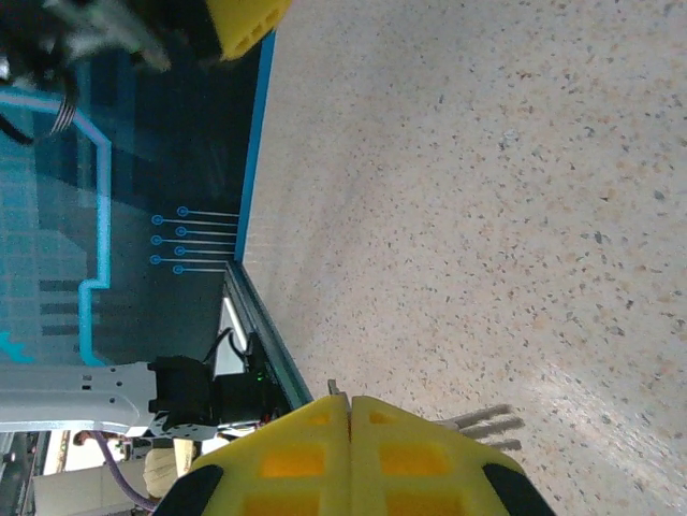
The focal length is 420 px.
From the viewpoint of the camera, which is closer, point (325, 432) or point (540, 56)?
point (325, 432)

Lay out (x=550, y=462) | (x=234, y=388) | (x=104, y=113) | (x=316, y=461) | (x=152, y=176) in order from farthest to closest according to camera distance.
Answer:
1. (x=152, y=176)
2. (x=104, y=113)
3. (x=234, y=388)
4. (x=550, y=462)
5. (x=316, y=461)

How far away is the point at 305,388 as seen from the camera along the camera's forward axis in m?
0.44

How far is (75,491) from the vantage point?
4075 mm

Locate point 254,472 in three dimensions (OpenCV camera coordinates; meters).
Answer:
(-0.014, 0.032, 0.064)

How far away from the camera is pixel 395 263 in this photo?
0.30 m

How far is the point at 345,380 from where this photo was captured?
1.202 ft

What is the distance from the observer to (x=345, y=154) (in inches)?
14.84

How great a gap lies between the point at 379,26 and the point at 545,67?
178mm

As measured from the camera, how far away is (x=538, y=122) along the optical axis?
0.659ft

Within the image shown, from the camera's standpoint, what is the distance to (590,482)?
0.571 ft

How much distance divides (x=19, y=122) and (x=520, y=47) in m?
0.65

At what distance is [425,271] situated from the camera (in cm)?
27.4

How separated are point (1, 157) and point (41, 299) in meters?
0.23

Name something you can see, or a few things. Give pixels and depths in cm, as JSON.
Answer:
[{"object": "dark wall", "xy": [161, 161], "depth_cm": 66.8}, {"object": "key", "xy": [484, 427], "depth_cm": 22.3}]

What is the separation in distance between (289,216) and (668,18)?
0.40 metres

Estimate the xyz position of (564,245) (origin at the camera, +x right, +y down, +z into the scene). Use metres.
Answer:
(0.098, -0.007, 0.187)

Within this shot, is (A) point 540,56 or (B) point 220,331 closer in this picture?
(A) point 540,56
